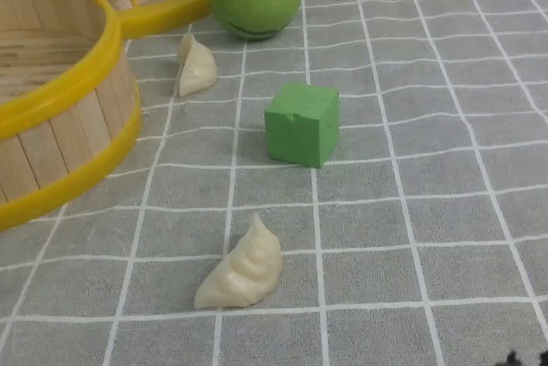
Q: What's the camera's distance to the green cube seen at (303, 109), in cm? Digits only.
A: 36
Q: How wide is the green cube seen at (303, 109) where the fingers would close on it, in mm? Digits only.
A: 45
